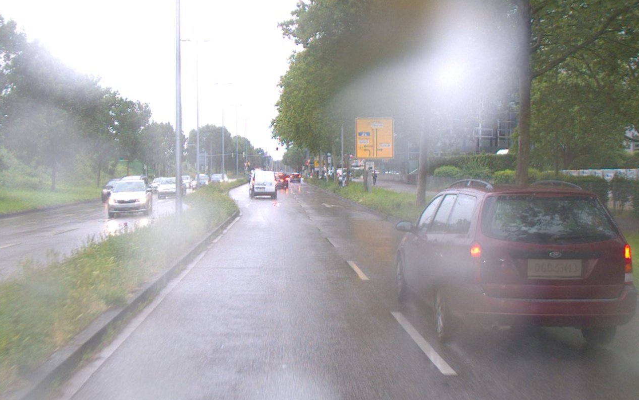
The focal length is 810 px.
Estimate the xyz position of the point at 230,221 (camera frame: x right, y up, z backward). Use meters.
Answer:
(-2.91, -0.67, -26.62)

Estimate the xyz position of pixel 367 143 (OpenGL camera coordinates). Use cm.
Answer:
(327, 365, -5520)

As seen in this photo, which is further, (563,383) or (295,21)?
(295,21)

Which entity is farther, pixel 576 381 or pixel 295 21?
pixel 295 21

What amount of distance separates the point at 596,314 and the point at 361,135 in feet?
160

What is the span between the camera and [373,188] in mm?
51501

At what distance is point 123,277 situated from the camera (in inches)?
383

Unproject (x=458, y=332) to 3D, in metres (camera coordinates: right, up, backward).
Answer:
(1.25, -1.13, -7.35)

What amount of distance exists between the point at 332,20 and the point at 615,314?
92.1 ft

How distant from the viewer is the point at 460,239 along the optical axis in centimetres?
670

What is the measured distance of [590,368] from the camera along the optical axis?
654cm

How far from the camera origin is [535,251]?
663 cm

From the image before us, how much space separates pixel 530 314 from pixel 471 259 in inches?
24.2

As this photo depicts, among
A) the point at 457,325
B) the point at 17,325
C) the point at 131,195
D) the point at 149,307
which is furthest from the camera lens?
the point at 131,195

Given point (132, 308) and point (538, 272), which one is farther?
point (132, 308)

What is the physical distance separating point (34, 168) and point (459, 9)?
56805 mm

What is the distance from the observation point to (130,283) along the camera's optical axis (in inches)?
384

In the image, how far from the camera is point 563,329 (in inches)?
261

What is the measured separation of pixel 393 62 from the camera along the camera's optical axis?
126 ft

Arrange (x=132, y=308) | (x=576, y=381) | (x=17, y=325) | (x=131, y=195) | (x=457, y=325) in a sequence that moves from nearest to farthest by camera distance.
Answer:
(x=17, y=325) < (x=576, y=381) < (x=457, y=325) < (x=132, y=308) < (x=131, y=195)

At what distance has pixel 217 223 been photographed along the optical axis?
22.9 m

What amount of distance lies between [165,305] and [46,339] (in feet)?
11.2

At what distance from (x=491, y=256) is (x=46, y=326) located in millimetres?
3546
